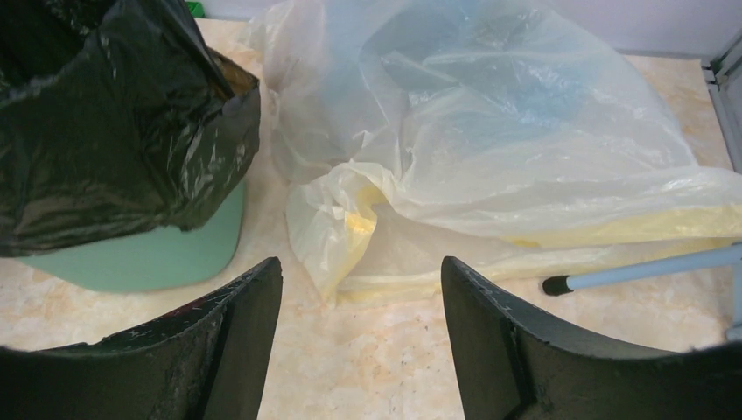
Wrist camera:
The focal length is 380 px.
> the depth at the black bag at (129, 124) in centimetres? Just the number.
22.7
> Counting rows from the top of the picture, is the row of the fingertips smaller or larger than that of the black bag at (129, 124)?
larger
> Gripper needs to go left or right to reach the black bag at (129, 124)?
left
